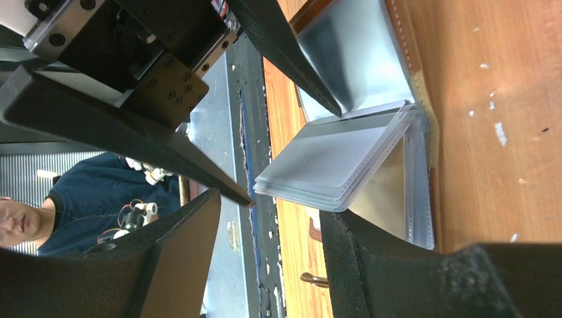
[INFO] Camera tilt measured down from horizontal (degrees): 26
